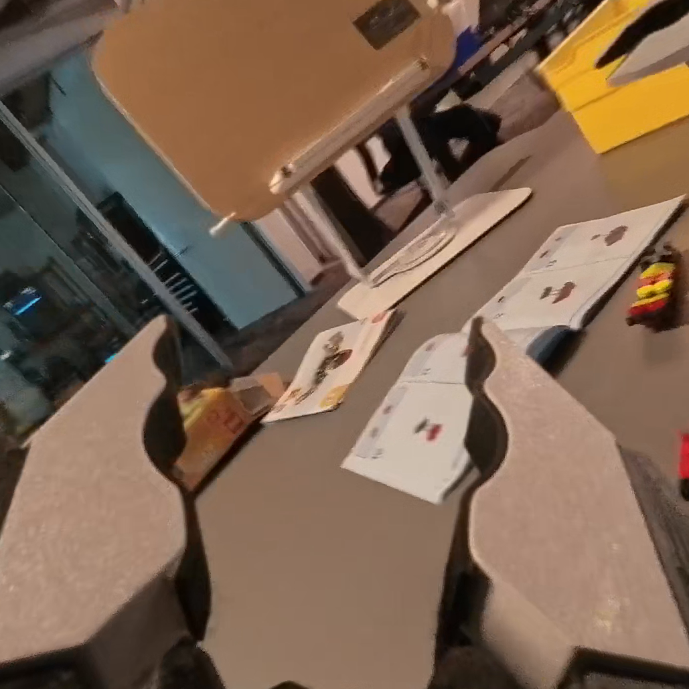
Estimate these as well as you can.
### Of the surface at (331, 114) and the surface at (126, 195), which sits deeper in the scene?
The surface at (126, 195)

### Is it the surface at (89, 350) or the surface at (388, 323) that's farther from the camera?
The surface at (89, 350)

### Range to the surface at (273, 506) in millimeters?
Roughly 369 mm

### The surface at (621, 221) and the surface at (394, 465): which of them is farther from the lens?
The surface at (621, 221)

